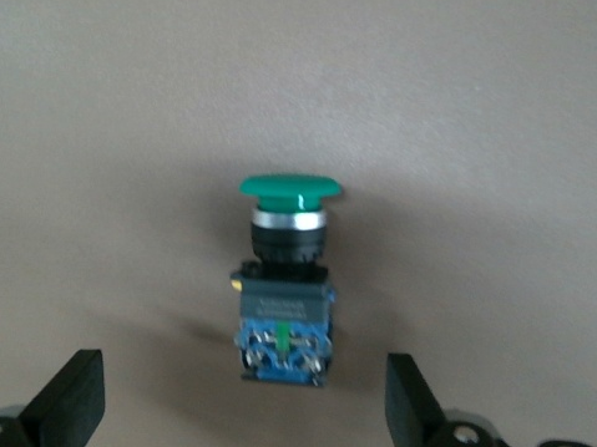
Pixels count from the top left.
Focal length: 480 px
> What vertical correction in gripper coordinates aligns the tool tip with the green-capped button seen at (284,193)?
Up: 5.7 cm
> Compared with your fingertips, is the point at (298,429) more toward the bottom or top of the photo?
Bottom
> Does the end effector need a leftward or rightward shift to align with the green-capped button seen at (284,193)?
Right
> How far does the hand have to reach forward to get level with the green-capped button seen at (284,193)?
1.6 cm
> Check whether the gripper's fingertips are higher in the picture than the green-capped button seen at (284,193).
No
